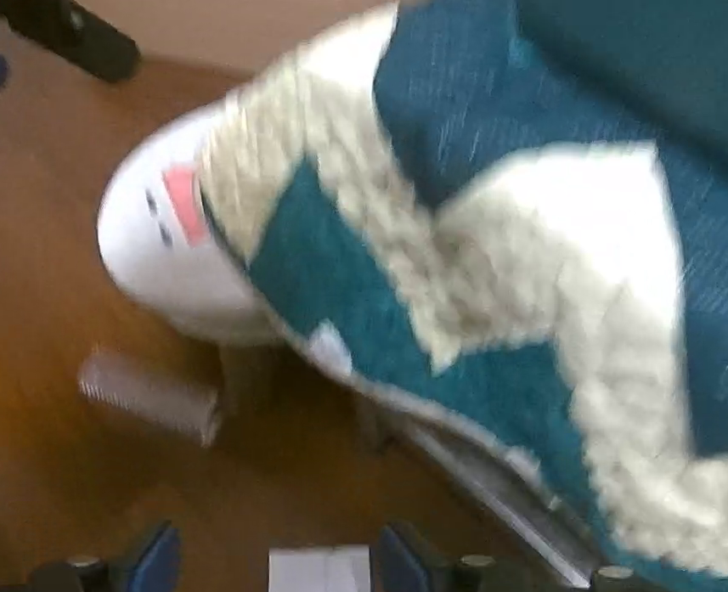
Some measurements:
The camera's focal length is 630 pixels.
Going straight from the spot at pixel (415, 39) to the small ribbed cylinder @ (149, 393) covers 45.9 centimeters.
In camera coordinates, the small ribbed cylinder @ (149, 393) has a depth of 60.5 centimeters.
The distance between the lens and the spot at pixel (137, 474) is 56.3 centimeters.
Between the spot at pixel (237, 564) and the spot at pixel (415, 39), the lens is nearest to the spot at pixel (415, 39).
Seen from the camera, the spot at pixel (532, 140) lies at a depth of 23.1 centimeters.
